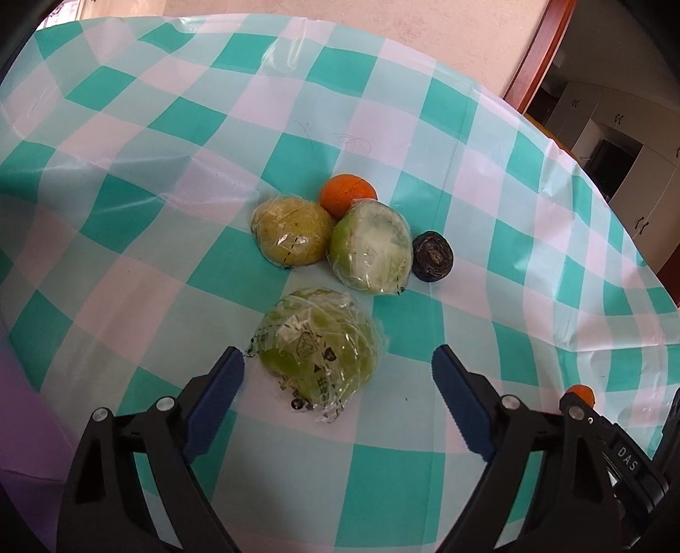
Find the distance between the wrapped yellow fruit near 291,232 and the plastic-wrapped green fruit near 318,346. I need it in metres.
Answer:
Around 0.08 m, point to point.
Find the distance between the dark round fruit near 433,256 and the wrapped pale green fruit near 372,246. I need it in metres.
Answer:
Around 0.07 m, point to point.
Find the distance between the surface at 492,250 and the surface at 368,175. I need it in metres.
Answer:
Around 0.14 m, point to point.
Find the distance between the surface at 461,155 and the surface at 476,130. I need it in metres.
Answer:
Around 0.04 m, point to point.
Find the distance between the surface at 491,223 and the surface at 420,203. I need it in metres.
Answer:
Around 0.08 m, point to point.
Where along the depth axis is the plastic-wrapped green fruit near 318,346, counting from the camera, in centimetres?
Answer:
Somewhere near 10 cm.
